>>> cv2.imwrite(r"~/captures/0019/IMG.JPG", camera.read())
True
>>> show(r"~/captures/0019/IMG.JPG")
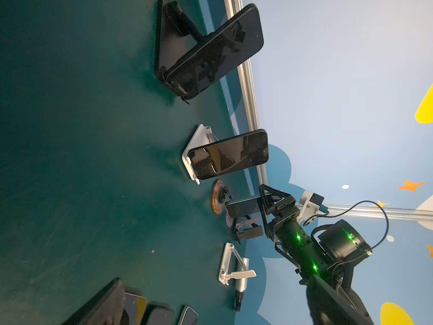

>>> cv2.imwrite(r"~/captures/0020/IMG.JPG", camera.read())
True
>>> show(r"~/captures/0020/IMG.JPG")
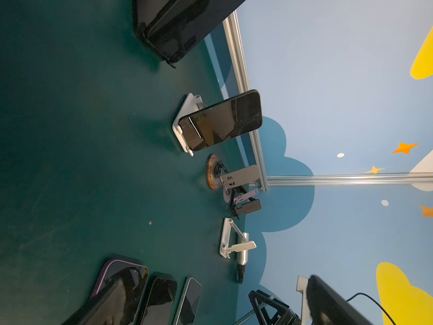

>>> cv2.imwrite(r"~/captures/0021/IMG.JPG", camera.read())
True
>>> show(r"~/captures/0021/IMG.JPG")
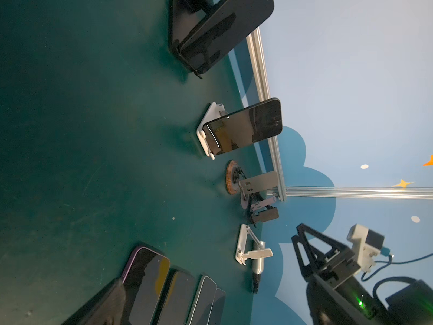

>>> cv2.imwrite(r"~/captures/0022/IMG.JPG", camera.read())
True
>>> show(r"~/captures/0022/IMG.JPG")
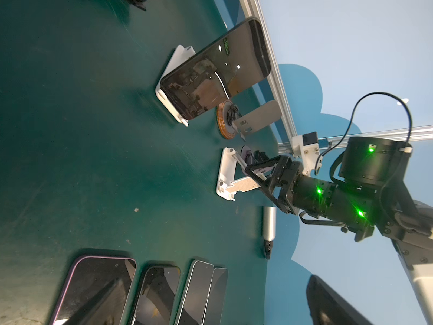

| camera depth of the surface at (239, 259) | 481 mm |
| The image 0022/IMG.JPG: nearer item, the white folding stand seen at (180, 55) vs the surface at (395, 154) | The surface at (395, 154) |
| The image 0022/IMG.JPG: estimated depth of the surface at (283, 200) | 286 mm |
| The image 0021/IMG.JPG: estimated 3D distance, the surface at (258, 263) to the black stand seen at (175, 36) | 672 mm |
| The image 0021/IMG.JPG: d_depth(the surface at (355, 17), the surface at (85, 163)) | 254 mm |
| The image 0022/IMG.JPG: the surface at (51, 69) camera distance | 178 mm |
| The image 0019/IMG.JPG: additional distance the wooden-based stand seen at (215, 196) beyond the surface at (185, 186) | 117 mm |
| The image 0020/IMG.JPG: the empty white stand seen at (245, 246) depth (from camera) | 521 mm |
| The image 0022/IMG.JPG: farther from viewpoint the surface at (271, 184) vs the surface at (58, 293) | The surface at (271, 184) |
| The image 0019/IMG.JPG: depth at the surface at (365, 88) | 484 mm |
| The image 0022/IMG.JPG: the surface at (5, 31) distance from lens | 157 mm |
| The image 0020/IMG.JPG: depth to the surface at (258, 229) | 869 mm |
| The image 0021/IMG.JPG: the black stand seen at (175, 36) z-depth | 300 mm |
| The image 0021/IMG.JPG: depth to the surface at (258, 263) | 646 mm |
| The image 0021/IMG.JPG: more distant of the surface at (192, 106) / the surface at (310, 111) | The surface at (310, 111) |
